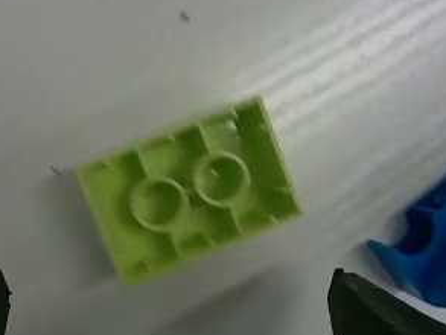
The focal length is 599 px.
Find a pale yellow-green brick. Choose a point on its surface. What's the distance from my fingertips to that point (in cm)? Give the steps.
Where the fingertips would meet: at (165, 287), depth: about 14.9 cm
Pale yellow-green brick: at (188, 209), depth: about 14.6 cm
Forward = object depth - fingertip depth = 14.6 - 14.9 = -0.3 cm
Right of the fingertips: about 0.6 cm
Down from the fingertips: about -1.9 cm
Total distance = sqrt(forward^2 + right^2 + down^2) = sqrt((-0.3)^2 + 0.6^2 + (-1.9)^2) = 2.0 cm
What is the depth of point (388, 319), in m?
0.11
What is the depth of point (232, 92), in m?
0.16
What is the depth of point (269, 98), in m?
0.16
